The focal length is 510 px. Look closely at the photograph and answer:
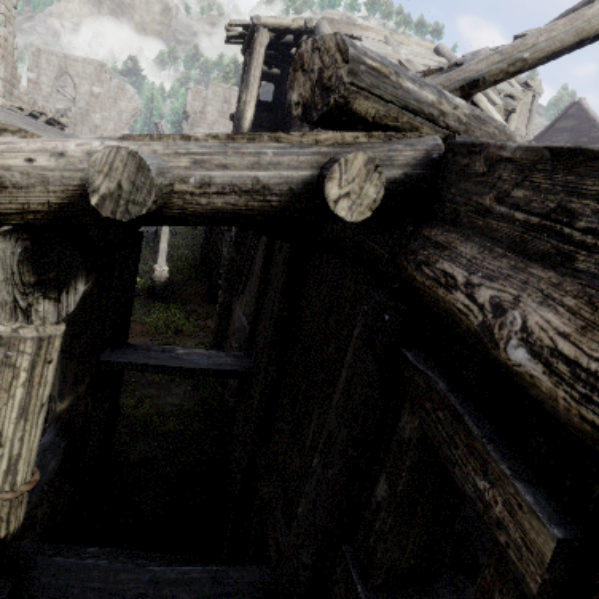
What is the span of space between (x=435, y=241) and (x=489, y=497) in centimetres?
128

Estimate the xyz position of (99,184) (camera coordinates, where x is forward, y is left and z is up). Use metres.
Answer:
(2.22, 0.86, 0.49)

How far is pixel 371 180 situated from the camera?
2.55 m

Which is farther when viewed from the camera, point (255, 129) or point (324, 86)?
point (255, 129)

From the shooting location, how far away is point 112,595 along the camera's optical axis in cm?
317

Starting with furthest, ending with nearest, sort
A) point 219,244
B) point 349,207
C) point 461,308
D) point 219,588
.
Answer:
point 219,244, point 219,588, point 349,207, point 461,308

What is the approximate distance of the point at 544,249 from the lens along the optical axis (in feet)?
5.80

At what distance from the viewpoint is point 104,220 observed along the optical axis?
8.78ft

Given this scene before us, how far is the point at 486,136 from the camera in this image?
3.78m

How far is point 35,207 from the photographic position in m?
2.53

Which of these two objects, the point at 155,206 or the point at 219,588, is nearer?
the point at 155,206

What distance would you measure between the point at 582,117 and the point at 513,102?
1300 cm

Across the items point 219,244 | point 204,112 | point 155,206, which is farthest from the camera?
point 204,112

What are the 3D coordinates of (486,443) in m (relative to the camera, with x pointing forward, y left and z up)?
(1.79, -0.66, -0.52)

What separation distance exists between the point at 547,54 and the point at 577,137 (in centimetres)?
2486

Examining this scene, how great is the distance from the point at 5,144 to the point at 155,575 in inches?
113

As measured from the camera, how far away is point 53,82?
44699mm

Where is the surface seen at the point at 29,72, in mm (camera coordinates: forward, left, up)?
(44209, 22845, 18975)

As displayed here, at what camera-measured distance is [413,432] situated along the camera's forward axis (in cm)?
240

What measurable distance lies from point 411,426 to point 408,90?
1905 millimetres

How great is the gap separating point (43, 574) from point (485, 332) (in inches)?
127

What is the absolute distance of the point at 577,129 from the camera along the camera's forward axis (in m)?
29.2

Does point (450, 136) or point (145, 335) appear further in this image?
point (145, 335)
